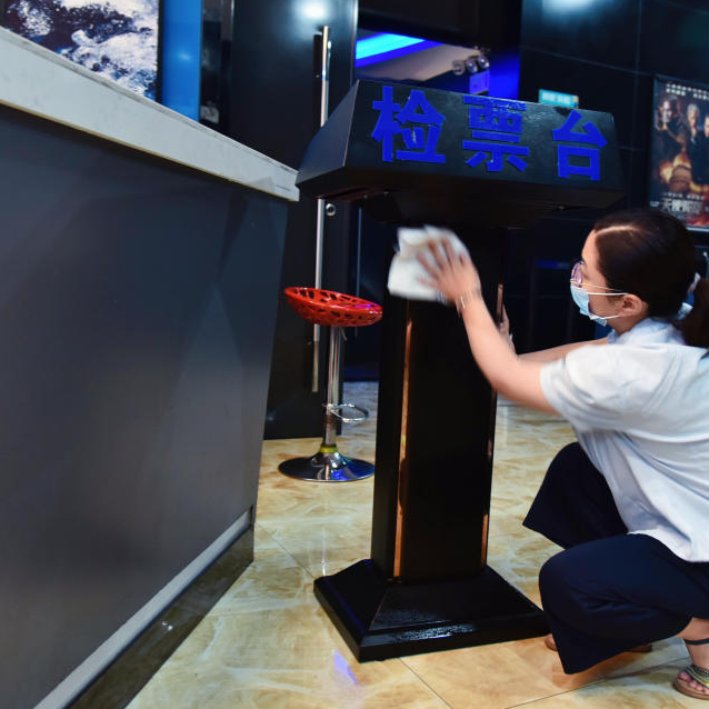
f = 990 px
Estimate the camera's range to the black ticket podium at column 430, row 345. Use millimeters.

2117 mm

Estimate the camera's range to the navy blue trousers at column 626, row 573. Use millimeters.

1927 mm

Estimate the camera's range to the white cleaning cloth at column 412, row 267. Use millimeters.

2023 mm

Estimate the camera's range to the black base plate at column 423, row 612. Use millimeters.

2143 mm

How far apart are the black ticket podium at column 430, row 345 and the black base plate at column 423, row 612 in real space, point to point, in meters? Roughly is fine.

0.58 m

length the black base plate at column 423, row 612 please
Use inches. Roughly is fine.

20 in

